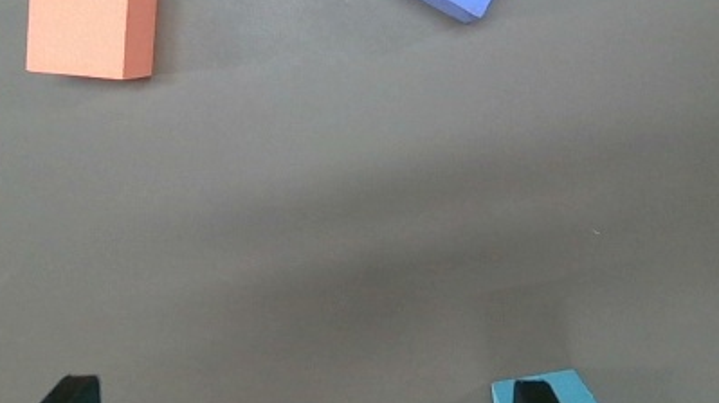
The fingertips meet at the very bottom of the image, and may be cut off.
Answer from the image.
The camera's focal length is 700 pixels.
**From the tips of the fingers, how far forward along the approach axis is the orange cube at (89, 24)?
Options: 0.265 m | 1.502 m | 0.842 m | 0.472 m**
0.265 m

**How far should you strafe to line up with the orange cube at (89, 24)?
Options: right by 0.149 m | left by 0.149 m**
left by 0.149 m

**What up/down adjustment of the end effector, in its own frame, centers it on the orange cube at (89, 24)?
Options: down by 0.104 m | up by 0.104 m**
up by 0.104 m

